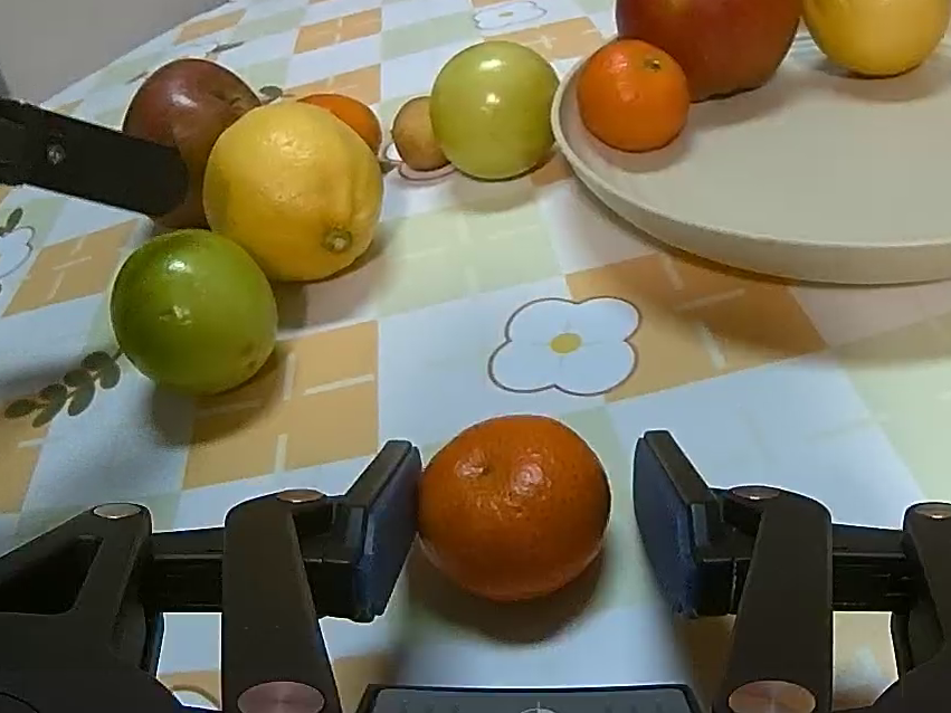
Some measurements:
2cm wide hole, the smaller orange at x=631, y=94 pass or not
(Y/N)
N

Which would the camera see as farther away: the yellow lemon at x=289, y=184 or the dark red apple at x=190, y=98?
the dark red apple

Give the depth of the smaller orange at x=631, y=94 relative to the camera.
approximately 26.0cm

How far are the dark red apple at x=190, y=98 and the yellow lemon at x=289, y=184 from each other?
approximately 8.4cm

